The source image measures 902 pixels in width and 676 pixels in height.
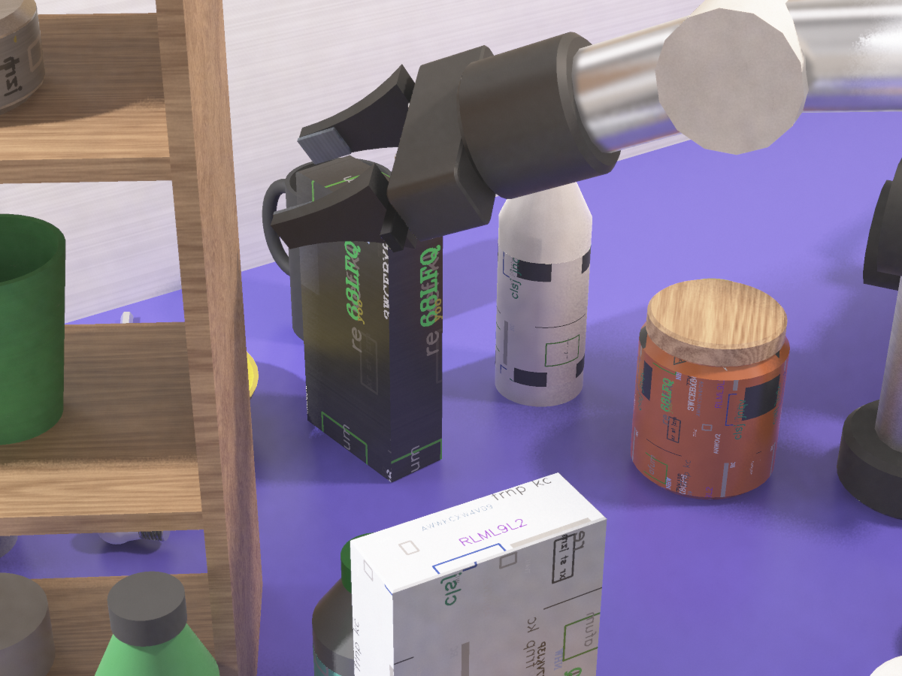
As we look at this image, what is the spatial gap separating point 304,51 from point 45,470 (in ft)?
1.714

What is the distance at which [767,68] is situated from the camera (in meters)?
0.614

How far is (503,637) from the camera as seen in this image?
2.012 feet

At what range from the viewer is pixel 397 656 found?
58.9cm

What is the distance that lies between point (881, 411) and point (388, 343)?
0.286 m

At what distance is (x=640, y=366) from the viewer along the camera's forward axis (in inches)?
35.89

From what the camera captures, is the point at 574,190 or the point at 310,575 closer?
the point at 310,575

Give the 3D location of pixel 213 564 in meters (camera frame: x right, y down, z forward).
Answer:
(-0.097, 0.093, 0.651)

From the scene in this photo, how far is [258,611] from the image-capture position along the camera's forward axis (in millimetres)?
815

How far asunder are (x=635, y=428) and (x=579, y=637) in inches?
12.17

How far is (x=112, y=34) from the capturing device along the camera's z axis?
0.666 m

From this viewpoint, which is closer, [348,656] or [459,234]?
[348,656]

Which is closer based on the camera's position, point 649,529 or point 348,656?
point 348,656

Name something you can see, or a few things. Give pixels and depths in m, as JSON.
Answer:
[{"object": "jar", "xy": [709, 388], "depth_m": 0.877}, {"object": "box", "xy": [372, 339], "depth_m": 0.898}]

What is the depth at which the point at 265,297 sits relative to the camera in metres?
1.126

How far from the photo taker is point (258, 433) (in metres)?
0.979

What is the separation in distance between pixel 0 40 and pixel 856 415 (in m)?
0.563

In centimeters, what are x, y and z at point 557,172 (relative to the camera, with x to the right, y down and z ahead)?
(4.5, -7.0, 67.5)
